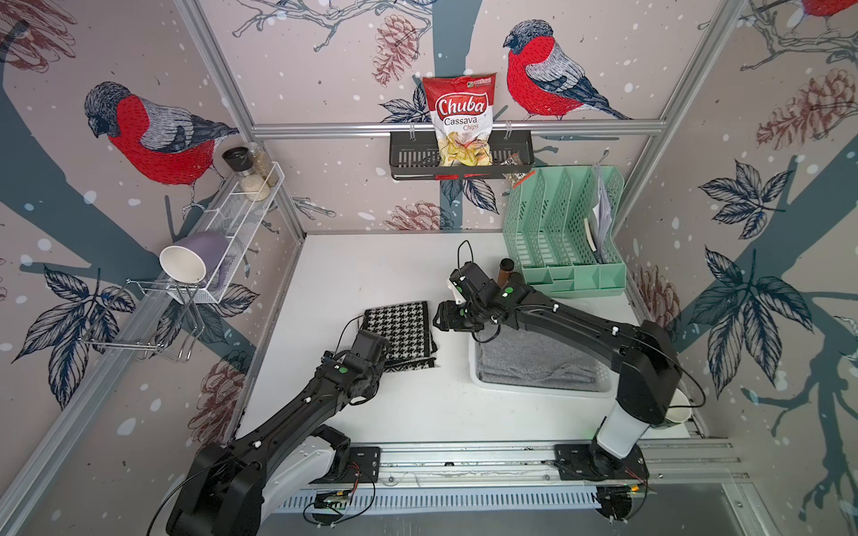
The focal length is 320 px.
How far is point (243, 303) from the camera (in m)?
0.94
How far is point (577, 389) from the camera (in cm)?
78.6
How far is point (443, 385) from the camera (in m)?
0.87
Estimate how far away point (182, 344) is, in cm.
65.3
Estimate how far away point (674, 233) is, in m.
0.94
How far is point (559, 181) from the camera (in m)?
1.08
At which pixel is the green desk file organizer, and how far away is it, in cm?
(557, 221), 112.7 cm
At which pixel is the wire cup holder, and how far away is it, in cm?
(162, 318), 68.0 cm
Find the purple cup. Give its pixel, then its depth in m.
(191, 259), 0.619 m
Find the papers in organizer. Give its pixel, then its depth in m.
(598, 225), 0.940 m
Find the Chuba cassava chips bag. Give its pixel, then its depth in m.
(463, 135), 0.866 m
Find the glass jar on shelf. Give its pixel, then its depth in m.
(261, 161), 0.862 m
